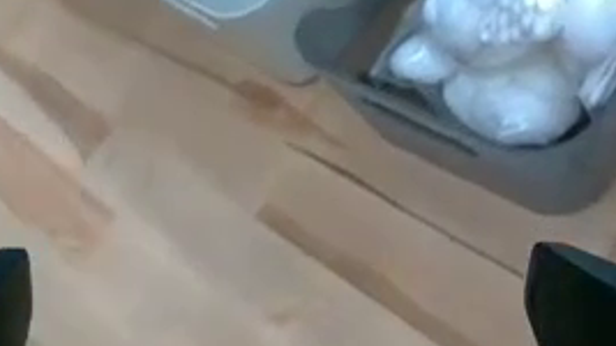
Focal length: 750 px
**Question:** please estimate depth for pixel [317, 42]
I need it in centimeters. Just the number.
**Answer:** 34.2

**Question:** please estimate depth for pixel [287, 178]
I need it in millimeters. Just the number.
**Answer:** 409

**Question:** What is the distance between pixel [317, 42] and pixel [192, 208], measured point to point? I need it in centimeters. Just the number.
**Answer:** 13.3

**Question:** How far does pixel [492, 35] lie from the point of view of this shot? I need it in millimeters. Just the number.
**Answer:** 323

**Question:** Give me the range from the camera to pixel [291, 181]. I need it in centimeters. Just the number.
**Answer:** 40.6

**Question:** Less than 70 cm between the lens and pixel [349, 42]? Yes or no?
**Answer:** Yes

